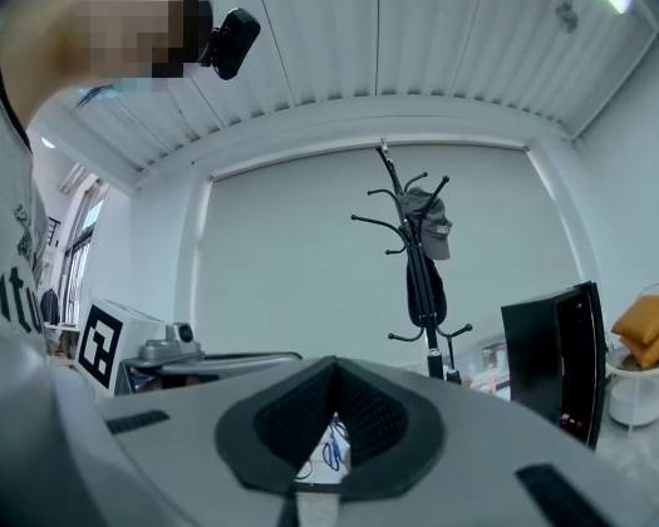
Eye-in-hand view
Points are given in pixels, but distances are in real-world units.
Pixel (417,331) from pixel (244,348), distance? -> It comes to 46.1 in.
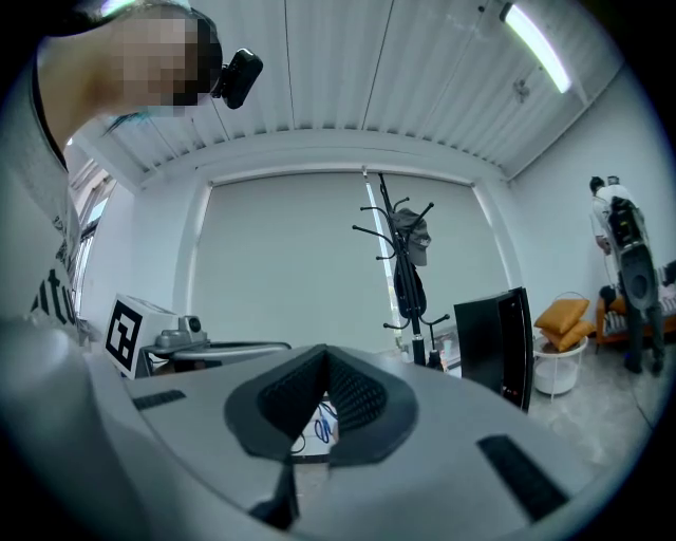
Pixel (466,305) from pixel (226,241), distance? -> It comes to 76.8 in.
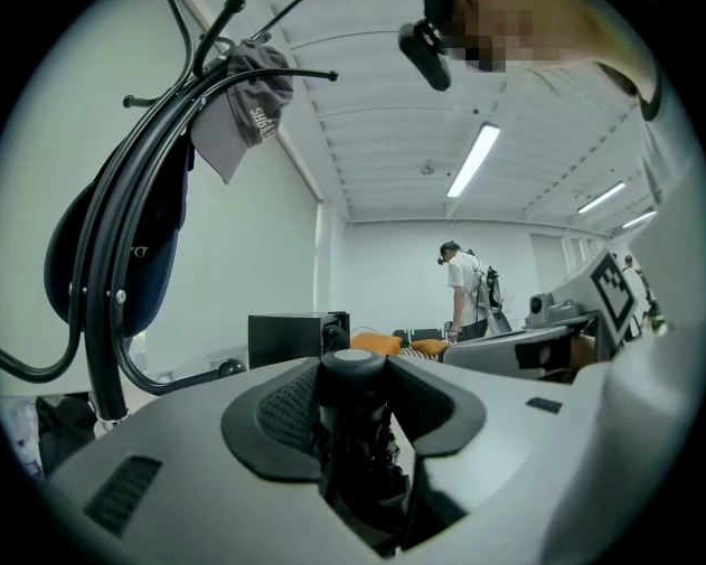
Pixel (272,310) from pixel (469,213), distance? -> It comes to 142.7 in.
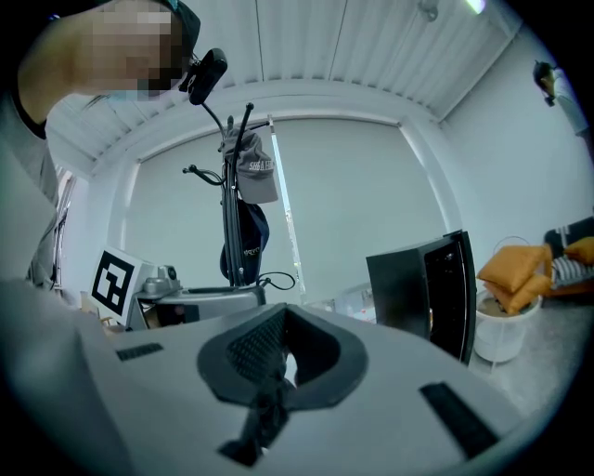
Pixel (363,238) from pixel (301,313), distance? -> It comes to 43.0 in.
